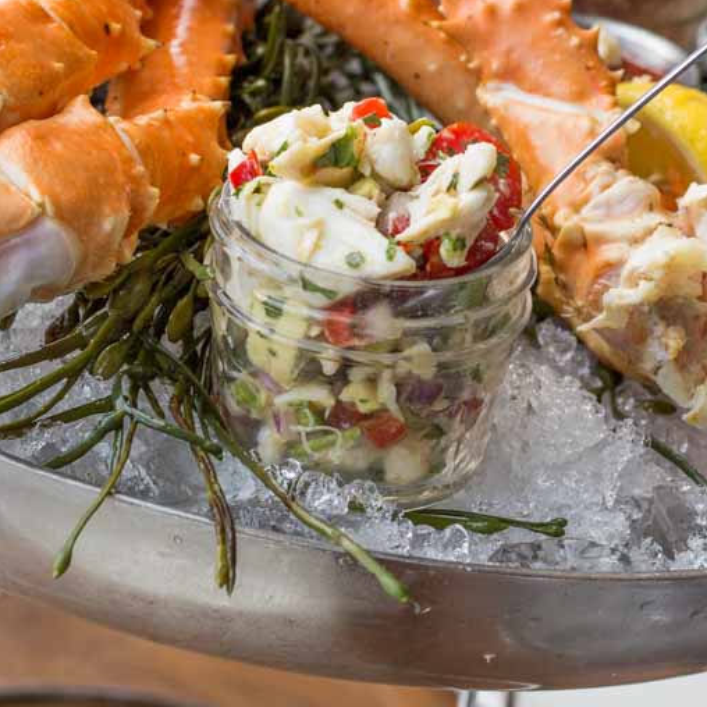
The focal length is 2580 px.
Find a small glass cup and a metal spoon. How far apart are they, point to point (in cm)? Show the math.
Small glass cup: at (361, 361), depth ≈ 51.9 cm
Metal spoon: at (643, 102), depth ≈ 52.4 cm
Gap across the image ≈ 7.7 cm
Depth gap = 52.4 - 51.9 = 0.5 cm
Total distance = √(gap across the image² + depth gap²) = √(7.7² + 0.5²) = 7.7 cm
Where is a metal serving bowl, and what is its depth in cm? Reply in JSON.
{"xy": [279, 565], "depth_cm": 51.1}
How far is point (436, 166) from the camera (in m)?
0.537
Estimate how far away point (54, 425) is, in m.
0.544
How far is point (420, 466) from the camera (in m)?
0.534
